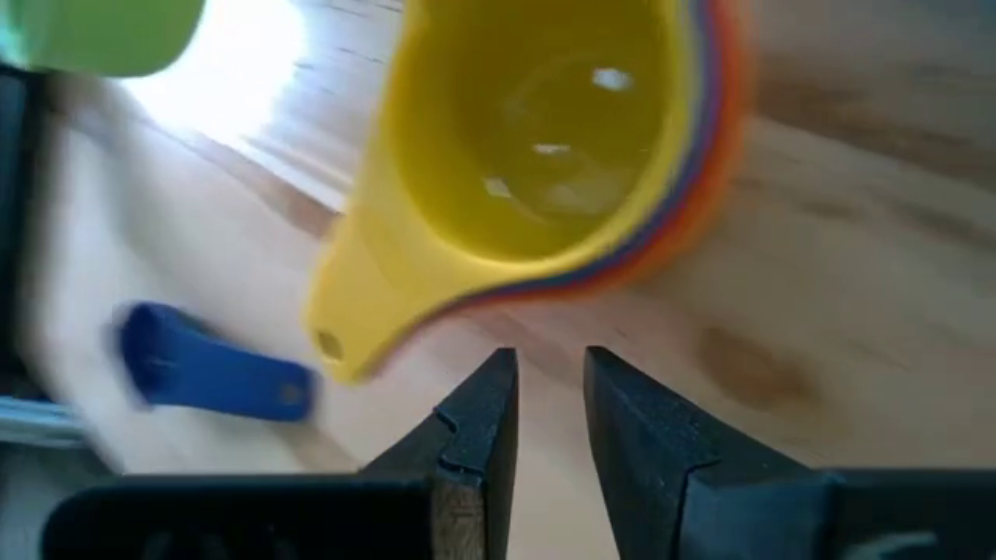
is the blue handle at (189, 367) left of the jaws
Yep
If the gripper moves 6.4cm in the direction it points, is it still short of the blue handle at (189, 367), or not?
Yep
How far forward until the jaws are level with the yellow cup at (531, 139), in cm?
4.6
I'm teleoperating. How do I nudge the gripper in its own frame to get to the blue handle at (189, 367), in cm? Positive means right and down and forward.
(-16.5, 6.8, 11.5)
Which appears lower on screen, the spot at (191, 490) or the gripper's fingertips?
The spot at (191, 490)
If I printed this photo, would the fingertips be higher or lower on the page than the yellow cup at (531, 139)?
Lower
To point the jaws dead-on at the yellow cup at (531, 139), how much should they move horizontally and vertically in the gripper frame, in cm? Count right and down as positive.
(-0.5, -4.4)
